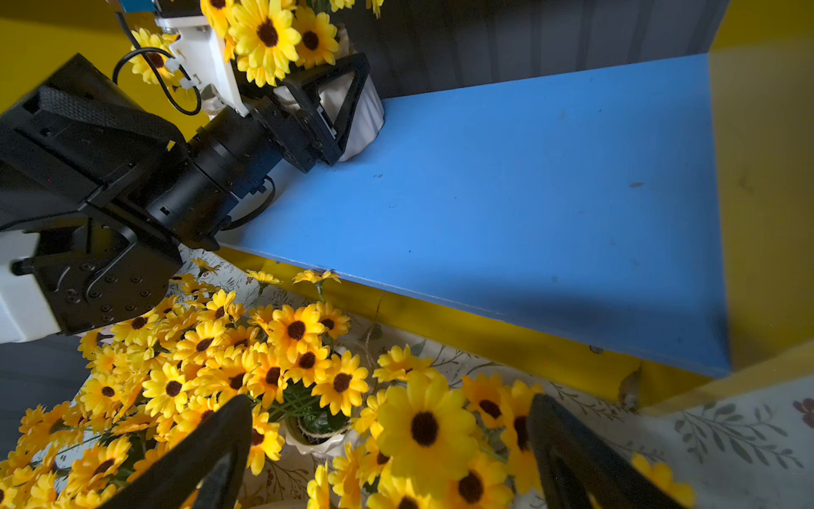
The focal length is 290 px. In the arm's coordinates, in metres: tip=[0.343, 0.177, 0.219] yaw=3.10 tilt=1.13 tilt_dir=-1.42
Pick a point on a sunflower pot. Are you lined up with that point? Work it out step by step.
Sunflower pot: at (367, 114)
Going straight down, the gripper lands at: (419, 422)
Error right in the picture ≈ -0.045 m
Error up in the picture ≈ 0.247 m
Picture right, in the arm's axes = (cos(yaw), sin(yaw)) = (cos(3.10), sin(3.10)) = (-0.999, 0.042)
Picture up, in the arm's axes = (-sin(yaw), cos(yaw)) = (-0.042, -0.999)
Move = error right × picture right + error up × picture up = -0.045 × (-0.999, 0.042) + 0.247 × (-0.042, -0.999) = (0.035, -0.249) m
New position = tip + move = (0.343, 0.177) + (0.035, -0.249) = (0.378, -0.072) m
Distance to move = √(0.035² + (-0.249)²) = 0.251 m
Lined up (within 0.02 m)? 0.251 ≥ 0.02, so no
